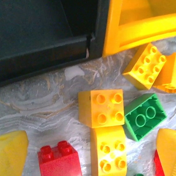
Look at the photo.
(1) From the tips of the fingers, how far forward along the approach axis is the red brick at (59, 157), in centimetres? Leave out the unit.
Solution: 1.9
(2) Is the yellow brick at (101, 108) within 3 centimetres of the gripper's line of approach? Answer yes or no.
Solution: Yes
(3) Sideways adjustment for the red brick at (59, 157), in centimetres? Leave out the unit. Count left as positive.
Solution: 2.6
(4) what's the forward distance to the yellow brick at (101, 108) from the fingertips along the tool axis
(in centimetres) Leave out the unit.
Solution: 4.5
